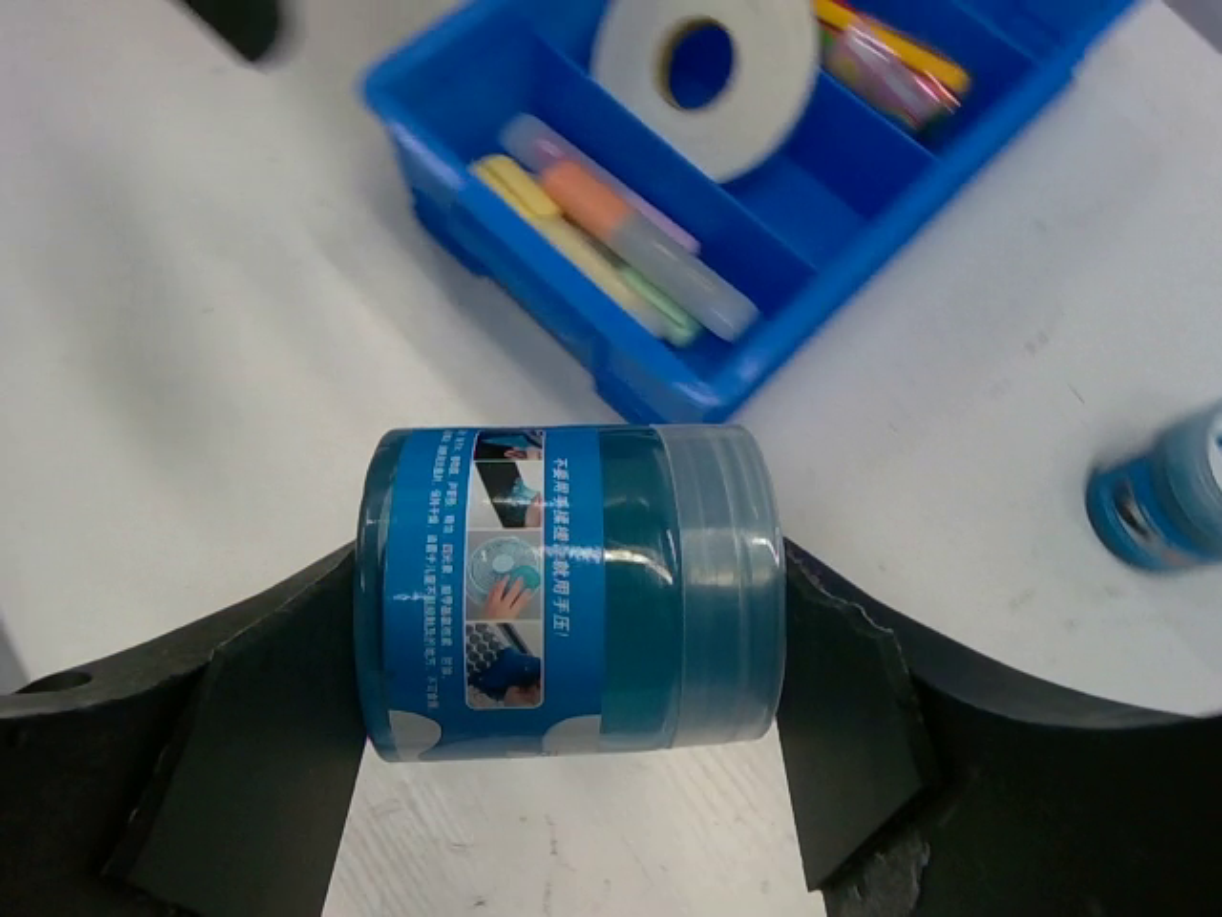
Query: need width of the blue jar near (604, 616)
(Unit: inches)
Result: About 2.6 in, judging by the image.
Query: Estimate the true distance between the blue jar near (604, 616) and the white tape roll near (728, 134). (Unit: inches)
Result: roughly 12.2 in
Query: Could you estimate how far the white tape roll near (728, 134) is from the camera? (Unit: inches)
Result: It's roughly 14.1 in from the lens.
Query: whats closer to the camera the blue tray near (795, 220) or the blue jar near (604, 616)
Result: The blue jar is closer to the camera.
